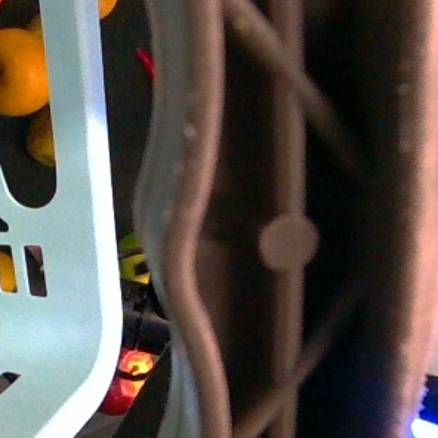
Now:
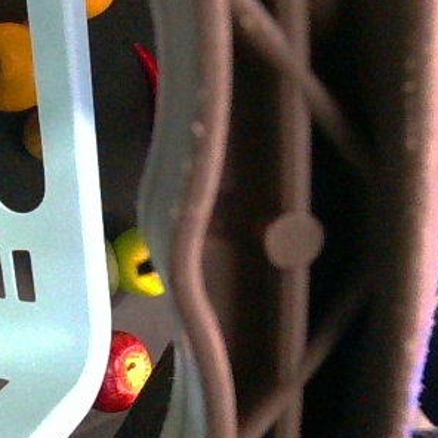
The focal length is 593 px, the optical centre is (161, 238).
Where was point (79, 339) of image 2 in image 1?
[86, 339]
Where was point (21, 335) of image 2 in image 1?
[29, 335]
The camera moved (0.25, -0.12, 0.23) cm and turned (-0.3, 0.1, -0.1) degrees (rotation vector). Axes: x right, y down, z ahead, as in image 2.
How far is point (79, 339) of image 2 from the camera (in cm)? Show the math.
Same point in image 1: (86, 339)
Lens distortion: small
Without the rotation = (86, 339) rotated by (0.3, -0.1, 0.1) degrees = (85, 336)
Parallax in x = 85 - 79 = 6 px, too small to triangulate
Depth ≈ 24.6 cm
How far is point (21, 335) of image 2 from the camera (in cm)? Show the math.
Same point in image 1: (29, 335)
Lens distortion: small
Without the rotation = (29, 335) rotated by (0.3, -0.1, 0.1) degrees = (28, 332)
Parallax in x = 28 - 21 = 7 px, too small to triangulate
Depth ≈ 25.5 cm
